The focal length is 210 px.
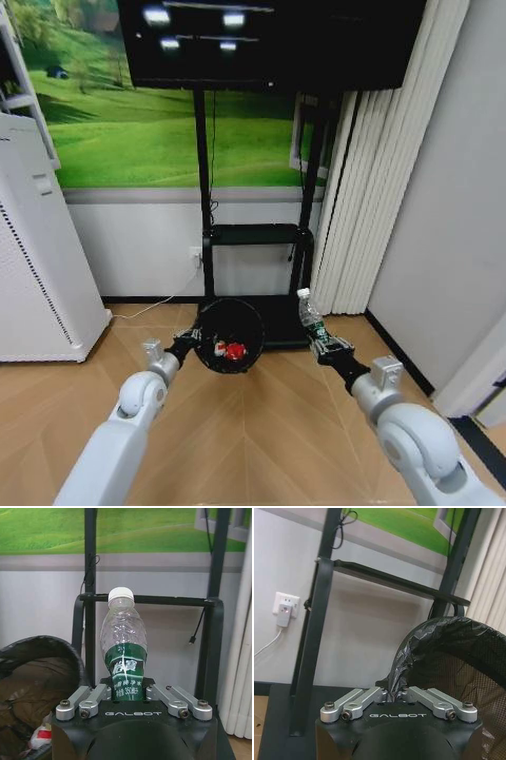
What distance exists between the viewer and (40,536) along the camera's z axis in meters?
1.06

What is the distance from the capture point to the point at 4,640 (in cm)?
126.9

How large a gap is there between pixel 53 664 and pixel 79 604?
1.413 feet

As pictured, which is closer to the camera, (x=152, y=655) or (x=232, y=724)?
(x=232, y=724)

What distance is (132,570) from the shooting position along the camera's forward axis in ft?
3.27

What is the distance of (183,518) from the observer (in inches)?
35.45

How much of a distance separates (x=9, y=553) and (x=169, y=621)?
0.96m

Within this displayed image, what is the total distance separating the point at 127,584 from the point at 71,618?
0.36 m

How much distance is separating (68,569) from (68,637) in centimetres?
36.4

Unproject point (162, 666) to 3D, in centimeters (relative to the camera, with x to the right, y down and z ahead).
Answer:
(18.6, 16.7, 106.7)

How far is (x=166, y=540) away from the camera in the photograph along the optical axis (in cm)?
93.4

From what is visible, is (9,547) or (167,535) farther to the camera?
(9,547)

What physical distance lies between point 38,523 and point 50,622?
526 mm

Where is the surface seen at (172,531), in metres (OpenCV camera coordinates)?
(0.207, -0.455, 0.920)

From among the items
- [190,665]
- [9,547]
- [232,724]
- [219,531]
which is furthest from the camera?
[9,547]

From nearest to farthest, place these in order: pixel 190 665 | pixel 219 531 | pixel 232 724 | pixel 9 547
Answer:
pixel 219 531 → pixel 232 724 → pixel 190 665 → pixel 9 547

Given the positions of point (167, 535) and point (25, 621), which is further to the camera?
point (25, 621)

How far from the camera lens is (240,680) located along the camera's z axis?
0.85 meters

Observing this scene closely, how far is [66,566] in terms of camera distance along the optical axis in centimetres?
106.6

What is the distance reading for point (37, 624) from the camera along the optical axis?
118.9cm

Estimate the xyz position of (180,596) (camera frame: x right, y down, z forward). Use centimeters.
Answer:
(25.5, -17.5, 97.5)

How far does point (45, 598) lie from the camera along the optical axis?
1.14 m

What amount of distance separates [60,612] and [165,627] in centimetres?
57.5
